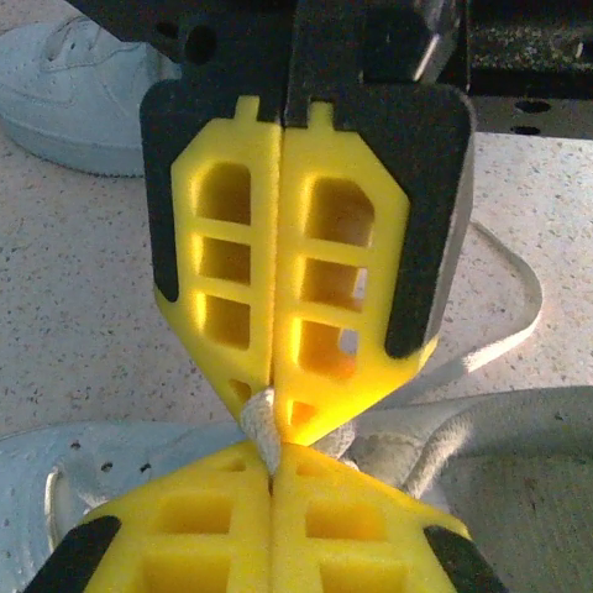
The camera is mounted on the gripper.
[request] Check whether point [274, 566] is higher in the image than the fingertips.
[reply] No.
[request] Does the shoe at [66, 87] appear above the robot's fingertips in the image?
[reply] Yes.
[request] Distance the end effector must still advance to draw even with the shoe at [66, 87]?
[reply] I'd say 0.209 meters.
